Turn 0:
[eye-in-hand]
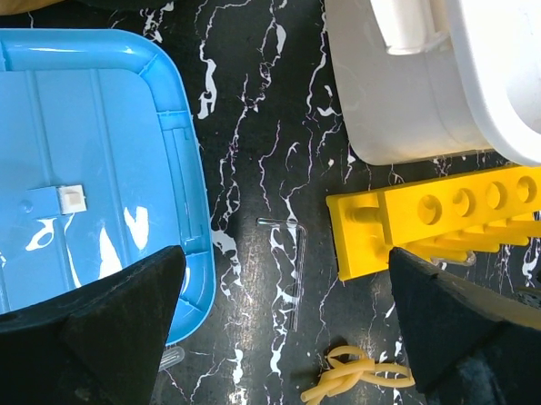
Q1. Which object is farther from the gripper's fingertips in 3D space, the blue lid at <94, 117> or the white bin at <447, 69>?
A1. blue lid

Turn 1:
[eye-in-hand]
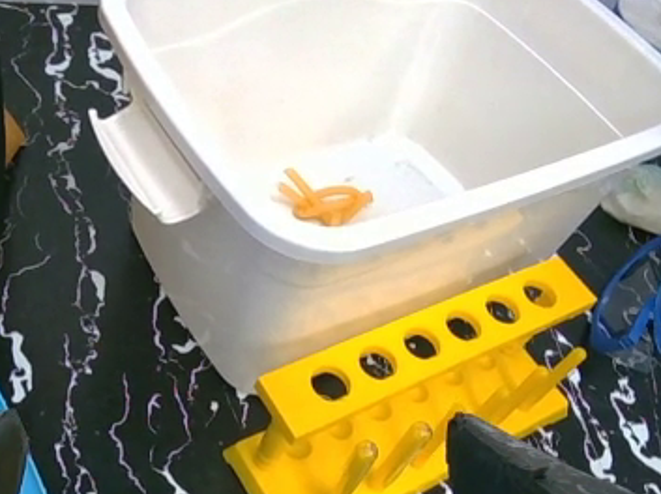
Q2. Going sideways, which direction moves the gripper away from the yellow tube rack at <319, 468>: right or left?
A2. left

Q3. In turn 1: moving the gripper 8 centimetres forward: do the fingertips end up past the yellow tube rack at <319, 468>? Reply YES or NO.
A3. NO

